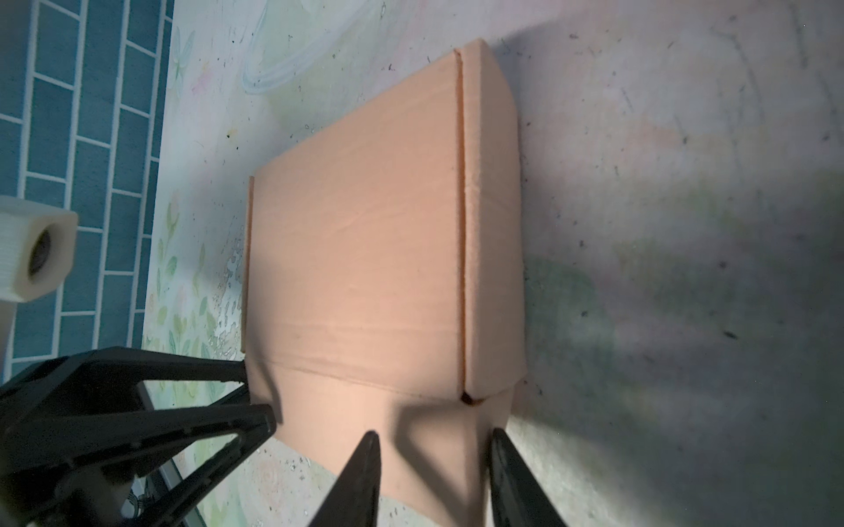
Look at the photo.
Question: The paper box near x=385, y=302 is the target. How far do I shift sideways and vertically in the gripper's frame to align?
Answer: left by 1.4 cm, up by 3.2 cm

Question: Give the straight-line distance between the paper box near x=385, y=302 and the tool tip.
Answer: 4.5 cm

